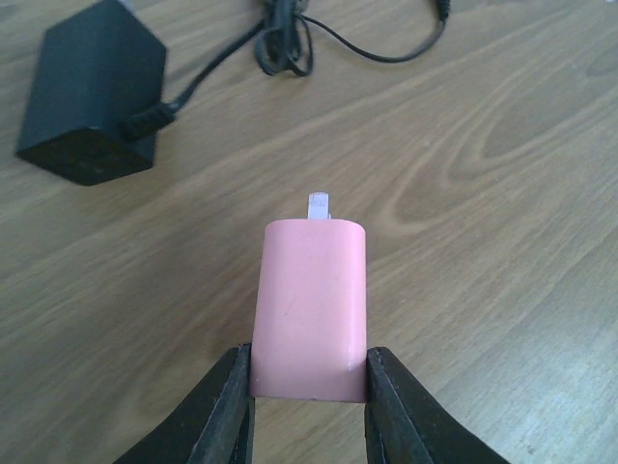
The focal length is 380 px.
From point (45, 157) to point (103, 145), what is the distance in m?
0.021

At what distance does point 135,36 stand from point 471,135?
0.146m

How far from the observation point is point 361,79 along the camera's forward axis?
0.578 feet

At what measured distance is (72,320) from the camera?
0.120 m

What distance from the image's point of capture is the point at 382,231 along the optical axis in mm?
153

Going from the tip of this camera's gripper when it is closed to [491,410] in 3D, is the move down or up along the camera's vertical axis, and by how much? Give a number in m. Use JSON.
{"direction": "down", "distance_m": 0.030}

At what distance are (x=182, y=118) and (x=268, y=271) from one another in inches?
3.56

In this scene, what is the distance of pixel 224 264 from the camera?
136 mm

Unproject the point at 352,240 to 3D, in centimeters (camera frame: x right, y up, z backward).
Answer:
(1.1, -0.1, -9.4)

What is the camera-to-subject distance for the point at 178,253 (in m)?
0.134

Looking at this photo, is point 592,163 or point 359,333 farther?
point 592,163

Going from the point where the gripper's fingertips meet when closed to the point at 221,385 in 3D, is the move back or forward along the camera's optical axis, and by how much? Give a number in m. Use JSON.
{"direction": "back", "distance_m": 0.024}

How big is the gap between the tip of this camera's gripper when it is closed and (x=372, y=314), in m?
0.051

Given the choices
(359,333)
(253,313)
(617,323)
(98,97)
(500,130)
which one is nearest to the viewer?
(359,333)

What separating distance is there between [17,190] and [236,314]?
0.284ft

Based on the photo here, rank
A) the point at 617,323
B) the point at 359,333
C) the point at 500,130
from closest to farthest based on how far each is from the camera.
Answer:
the point at 359,333 → the point at 617,323 → the point at 500,130

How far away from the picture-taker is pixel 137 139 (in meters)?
0.115

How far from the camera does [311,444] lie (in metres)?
0.122

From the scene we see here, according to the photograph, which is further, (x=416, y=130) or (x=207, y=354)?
(x=416, y=130)

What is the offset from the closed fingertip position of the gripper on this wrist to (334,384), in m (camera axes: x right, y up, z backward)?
(0.005, 0.003, 0.016)

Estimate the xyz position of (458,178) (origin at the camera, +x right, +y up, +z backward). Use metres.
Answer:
(0.067, 0.026, -0.169)

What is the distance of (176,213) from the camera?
0.138 metres

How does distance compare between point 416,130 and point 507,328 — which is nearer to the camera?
point 507,328

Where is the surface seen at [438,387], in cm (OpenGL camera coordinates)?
(4.8, -5.5, -13.7)

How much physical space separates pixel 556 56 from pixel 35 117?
0.824 ft

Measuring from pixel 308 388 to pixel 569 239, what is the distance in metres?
0.153

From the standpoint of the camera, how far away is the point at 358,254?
0.094 metres
